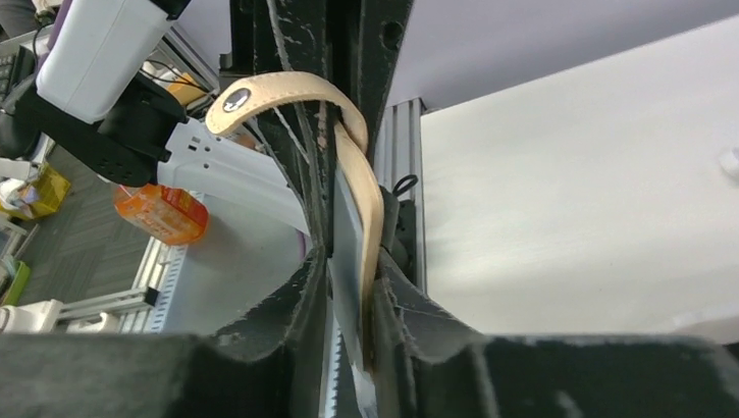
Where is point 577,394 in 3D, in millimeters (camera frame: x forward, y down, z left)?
(32, 13, -15)

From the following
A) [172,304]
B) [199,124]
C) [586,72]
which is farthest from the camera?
[172,304]

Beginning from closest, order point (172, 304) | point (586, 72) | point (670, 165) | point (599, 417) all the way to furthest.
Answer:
1. point (599, 417)
2. point (670, 165)
3. point (586, 72)
4. point (172, 304)

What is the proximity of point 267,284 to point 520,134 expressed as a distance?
43.5 centimetres

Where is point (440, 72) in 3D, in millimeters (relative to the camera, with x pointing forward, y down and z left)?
(715, -220, -115)

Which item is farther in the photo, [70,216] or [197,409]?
[70,216]

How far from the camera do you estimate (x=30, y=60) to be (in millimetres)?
536

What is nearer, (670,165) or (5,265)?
(670,165)

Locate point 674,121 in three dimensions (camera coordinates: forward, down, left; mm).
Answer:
(532, -103, -360)

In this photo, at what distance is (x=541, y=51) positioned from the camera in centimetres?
67.3

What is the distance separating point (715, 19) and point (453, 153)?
1.288ft

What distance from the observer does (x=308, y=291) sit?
0.105 metres

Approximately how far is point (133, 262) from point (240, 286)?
6.159 feet

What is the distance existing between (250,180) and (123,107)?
134mm

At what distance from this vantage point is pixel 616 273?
0.472 m

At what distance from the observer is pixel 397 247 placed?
1.832 ft

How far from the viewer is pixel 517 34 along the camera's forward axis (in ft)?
2.137

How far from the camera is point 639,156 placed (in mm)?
527

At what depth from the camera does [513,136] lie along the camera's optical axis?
0.626 m

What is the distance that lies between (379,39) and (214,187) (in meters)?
0.333

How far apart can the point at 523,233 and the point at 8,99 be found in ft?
2.045

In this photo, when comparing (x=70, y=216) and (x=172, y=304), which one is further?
(x=70, y=216)

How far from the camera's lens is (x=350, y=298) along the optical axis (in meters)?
0.137
